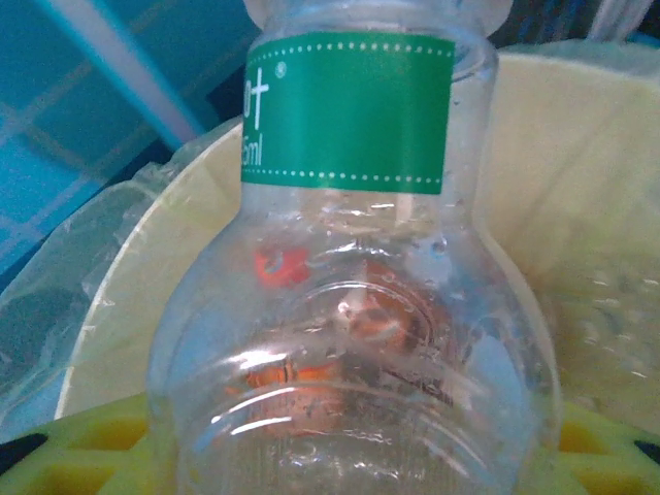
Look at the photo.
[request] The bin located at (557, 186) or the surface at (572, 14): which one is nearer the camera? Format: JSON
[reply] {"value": "bin located at (557, 186)"}
